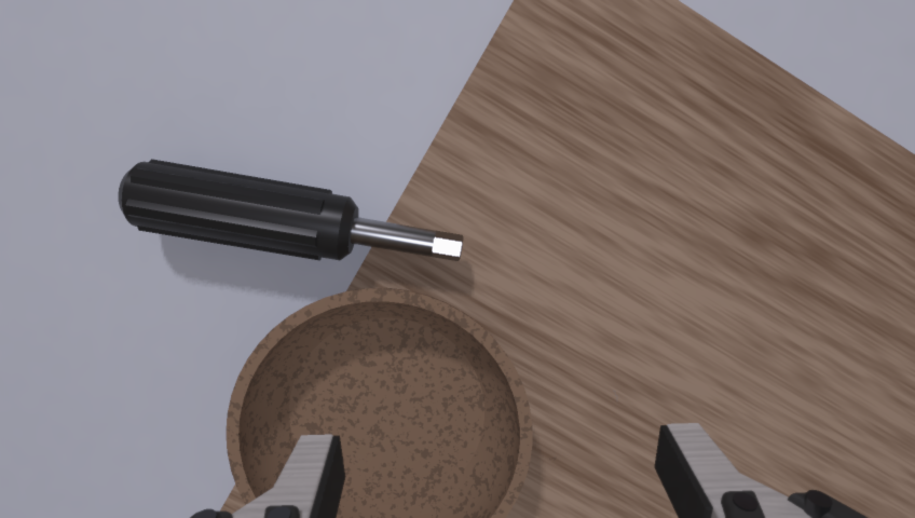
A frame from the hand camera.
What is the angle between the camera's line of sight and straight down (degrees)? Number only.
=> 7
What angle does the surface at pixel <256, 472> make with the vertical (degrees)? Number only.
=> 15
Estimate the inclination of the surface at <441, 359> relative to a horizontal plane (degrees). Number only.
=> 0
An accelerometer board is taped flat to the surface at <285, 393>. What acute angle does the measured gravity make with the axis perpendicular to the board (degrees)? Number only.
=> 49
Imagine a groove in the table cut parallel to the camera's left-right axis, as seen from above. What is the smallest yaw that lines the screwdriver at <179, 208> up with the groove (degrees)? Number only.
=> 10
